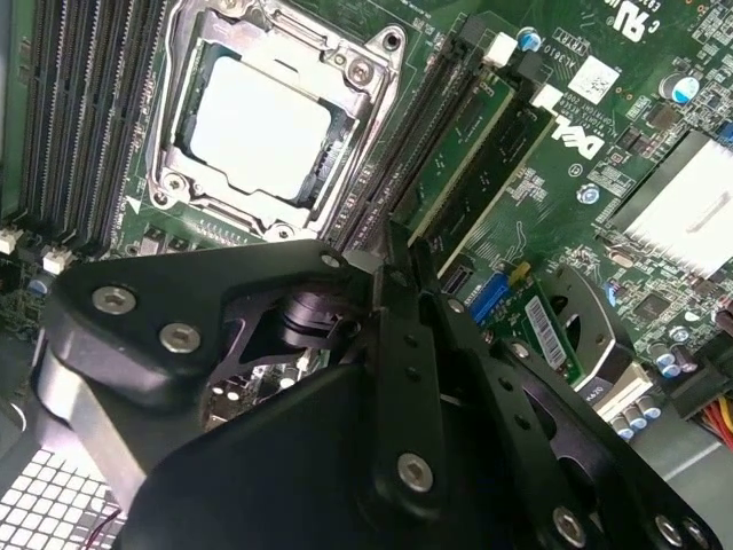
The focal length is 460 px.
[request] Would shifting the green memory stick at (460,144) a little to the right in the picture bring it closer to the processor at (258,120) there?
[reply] no
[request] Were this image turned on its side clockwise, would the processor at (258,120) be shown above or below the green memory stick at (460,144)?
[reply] above
